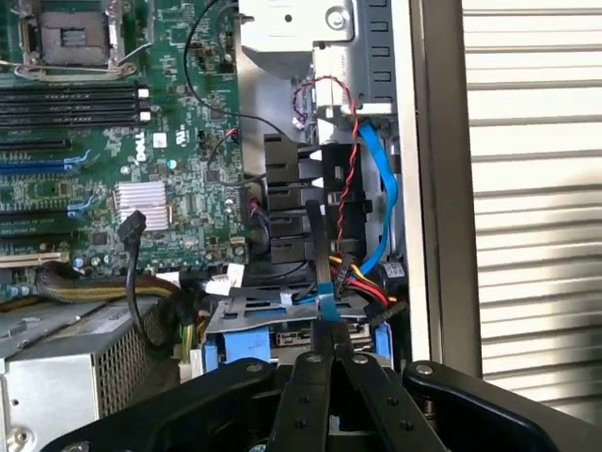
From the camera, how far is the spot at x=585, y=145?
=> 40.8 cm
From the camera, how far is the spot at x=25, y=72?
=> 33.1 cm
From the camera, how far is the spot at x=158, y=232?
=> 35.0 cm
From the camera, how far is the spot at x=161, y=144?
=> 34.9 cm
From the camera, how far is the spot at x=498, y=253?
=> 41.3 cm
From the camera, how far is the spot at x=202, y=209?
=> 35.5 cm
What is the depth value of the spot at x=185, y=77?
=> 35.0 cm
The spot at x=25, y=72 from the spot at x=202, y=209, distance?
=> 19.9 cm
